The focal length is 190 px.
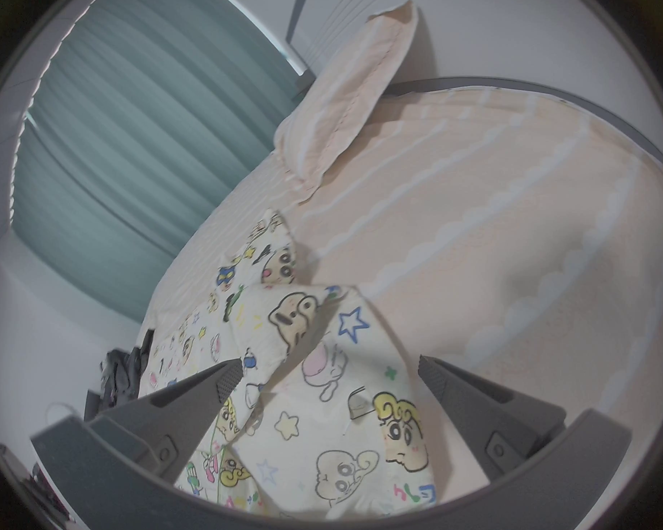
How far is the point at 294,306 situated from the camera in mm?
136

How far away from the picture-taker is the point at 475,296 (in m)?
0.100

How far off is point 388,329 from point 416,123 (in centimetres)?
31.5

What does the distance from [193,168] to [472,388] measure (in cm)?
163.7

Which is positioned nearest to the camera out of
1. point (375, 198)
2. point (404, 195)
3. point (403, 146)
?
point (404, 195)

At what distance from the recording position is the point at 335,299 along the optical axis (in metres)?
0.153

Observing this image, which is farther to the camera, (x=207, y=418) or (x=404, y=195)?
(x=404, y=195)

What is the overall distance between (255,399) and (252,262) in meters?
0.191

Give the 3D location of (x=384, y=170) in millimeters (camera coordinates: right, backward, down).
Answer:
(69, -225, -123)

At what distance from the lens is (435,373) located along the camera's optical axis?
0.072 metres

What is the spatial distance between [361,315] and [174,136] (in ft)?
5.292

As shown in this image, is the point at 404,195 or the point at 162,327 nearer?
the point at 404,195

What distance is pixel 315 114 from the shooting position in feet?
0.883

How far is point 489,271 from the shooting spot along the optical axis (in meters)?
0.102

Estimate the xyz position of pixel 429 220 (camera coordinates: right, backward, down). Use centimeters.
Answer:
(8.5, -14.9, -3.8)

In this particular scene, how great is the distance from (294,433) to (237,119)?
1.548m

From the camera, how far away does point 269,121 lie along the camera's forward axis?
1.078m

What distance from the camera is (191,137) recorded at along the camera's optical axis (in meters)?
0.935

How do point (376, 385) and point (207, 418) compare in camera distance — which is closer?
point (207, 418)

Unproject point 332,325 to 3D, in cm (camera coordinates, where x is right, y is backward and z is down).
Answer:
(0.1, -13.9, 4.7)

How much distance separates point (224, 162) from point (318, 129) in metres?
1.243

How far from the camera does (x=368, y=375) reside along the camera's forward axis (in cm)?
10.7

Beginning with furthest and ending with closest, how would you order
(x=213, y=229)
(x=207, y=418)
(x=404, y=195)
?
(x=213, y=229), (x=404, y=195), (x=207, y=418)
